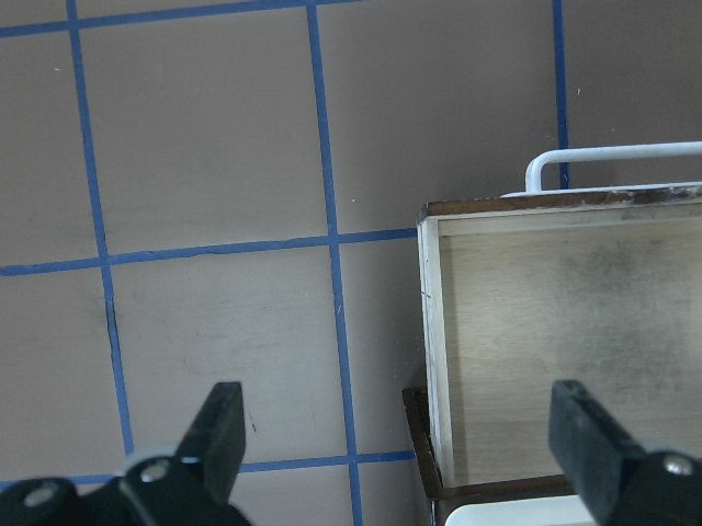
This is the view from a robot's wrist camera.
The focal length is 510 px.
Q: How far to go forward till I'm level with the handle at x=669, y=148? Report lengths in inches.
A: Roughly 9.4 in
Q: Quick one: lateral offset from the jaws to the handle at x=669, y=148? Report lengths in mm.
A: Right by 209 mm
